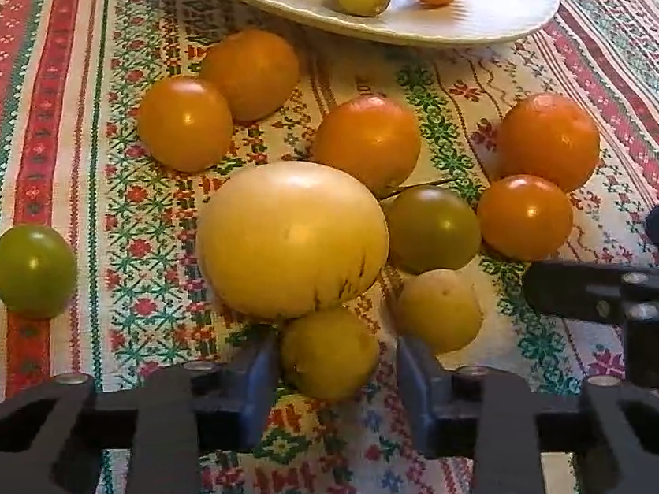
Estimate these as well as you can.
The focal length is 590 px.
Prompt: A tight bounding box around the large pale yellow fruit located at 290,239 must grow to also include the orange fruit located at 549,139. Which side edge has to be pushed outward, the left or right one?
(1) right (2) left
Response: (1)

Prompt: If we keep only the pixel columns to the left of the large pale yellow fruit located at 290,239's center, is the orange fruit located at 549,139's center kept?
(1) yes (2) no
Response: (2)

